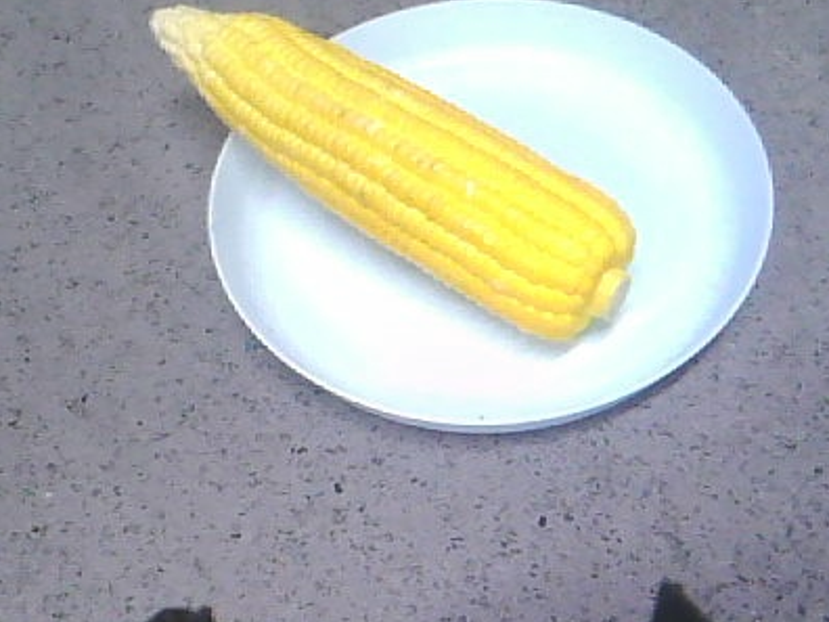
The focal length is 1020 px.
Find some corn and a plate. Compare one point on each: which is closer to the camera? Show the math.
Corn: at (459, 197), depth ≈ 29.8 cm
Plate: at (580, 82), depth ≈ 37.9 cm
Comparison: 29.8 < 37.9
Closer: corn
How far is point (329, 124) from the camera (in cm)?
31.3
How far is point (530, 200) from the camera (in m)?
0.29
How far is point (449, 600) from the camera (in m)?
0.29
